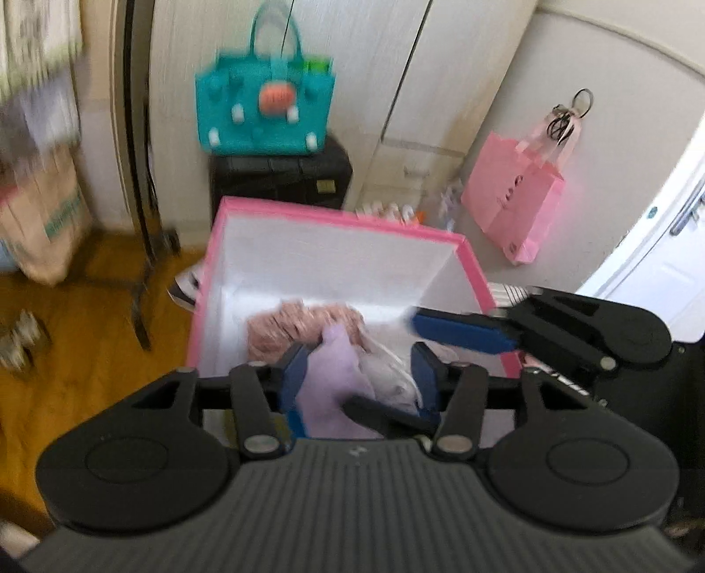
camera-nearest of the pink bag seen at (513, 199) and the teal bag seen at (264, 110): the teal bag
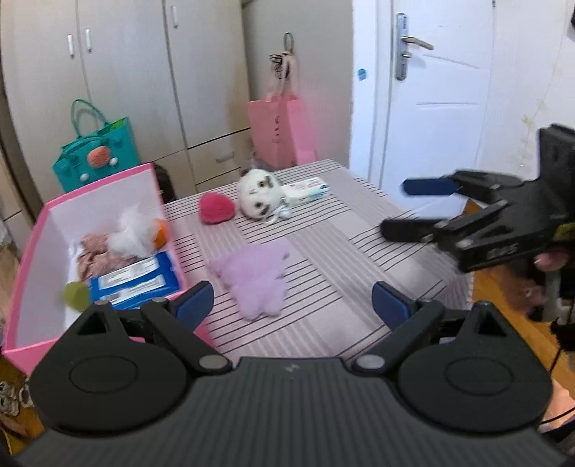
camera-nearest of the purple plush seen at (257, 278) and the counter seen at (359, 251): the purple plush
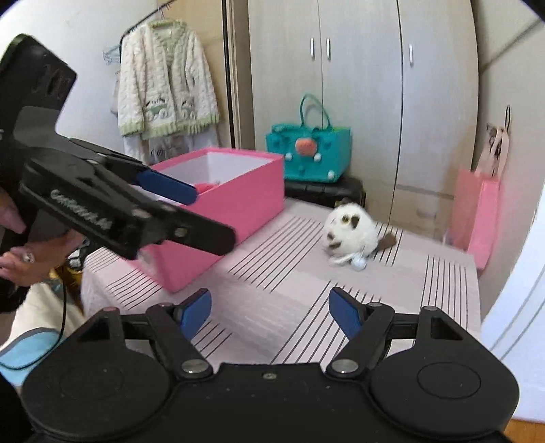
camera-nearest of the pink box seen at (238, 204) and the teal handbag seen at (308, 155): the pink box
